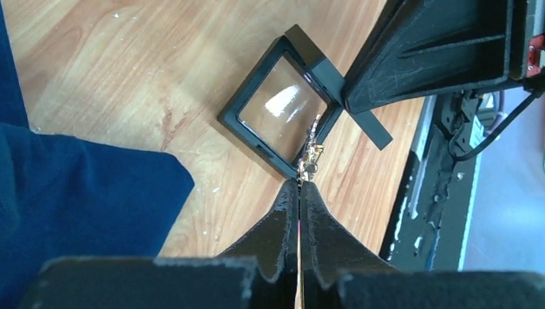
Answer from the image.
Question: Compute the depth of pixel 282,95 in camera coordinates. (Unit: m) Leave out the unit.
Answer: 0.261

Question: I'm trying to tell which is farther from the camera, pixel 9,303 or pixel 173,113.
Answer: pixel 173,113

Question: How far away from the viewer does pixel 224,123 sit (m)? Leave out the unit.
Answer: 0.226

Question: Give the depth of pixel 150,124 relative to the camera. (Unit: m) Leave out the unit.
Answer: 0.203

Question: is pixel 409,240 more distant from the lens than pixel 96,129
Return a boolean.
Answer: True

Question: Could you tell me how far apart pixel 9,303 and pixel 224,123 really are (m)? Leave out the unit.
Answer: 0.128

